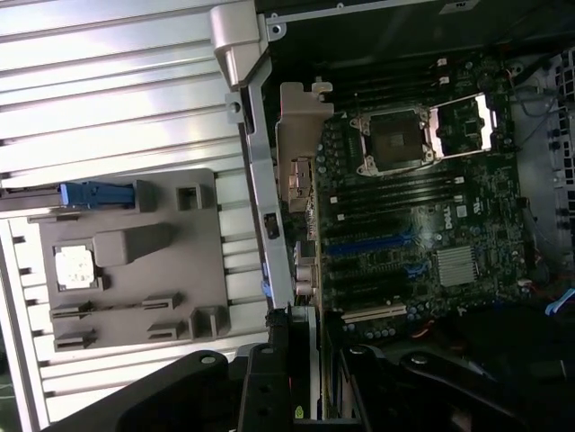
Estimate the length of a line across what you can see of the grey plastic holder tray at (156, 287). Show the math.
True size ≈ 21.5 cm
Edges: (45, 269), (221, 252)
Size in the image = √((221 - 45)² + (269 - 252)²) = 177 px
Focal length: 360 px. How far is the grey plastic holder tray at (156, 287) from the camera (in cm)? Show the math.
Depth = focal length · true size / size in the image = 360 · 21.5 / 177 = 43.7 cm
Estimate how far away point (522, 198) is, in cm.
41.3
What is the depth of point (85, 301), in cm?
43.1
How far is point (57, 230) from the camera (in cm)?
42.8
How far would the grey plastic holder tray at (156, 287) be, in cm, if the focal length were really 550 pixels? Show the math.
Depth = focal length · true size / size in the image = 550 · 21.5 / 177 = 66.8 cm
